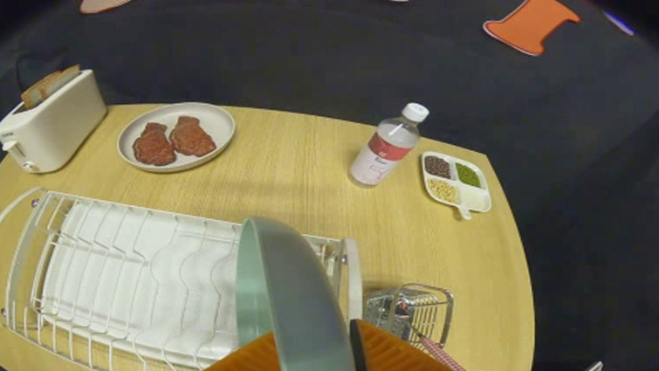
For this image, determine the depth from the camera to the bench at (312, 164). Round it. About 47 cm.
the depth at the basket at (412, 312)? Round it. About 34 cm.
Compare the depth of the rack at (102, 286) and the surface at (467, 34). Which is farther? The surface at (467, 34).
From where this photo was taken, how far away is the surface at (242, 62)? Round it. About 50 cm.
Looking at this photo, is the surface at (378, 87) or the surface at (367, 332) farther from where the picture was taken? The surface at (378, 87).
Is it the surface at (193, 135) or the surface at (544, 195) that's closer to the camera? The surface at (193, 135).
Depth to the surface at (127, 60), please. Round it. About 44 cm.
